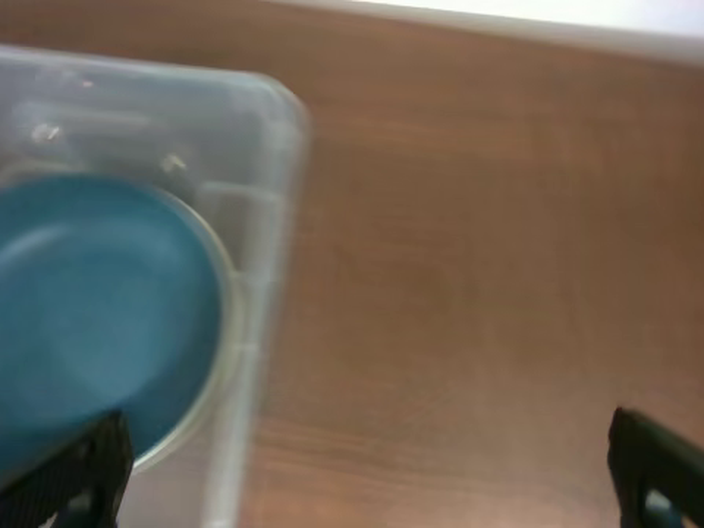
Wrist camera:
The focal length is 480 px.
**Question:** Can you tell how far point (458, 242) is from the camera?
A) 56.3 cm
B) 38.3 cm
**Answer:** B) 38.3 cm

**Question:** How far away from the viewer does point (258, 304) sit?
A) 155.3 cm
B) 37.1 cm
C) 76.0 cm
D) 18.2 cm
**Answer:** B) 37.1 cm

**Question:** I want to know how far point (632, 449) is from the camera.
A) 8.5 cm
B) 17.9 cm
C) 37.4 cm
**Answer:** A) 8.5 cm

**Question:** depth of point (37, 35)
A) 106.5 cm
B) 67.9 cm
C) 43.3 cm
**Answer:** C) 43.3 cm

